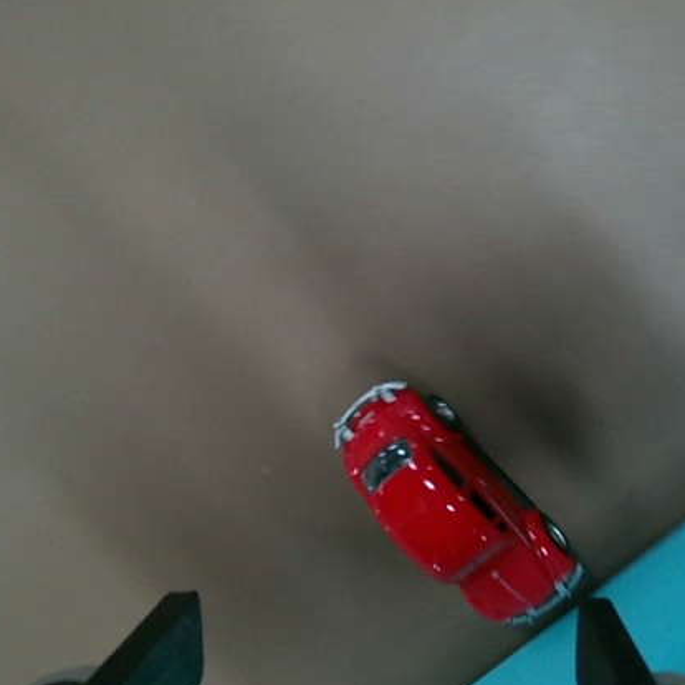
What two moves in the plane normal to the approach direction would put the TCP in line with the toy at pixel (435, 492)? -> 11mm to the right, 13mm up
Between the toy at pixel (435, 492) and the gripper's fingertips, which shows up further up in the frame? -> the toy at pixel (435, 492)
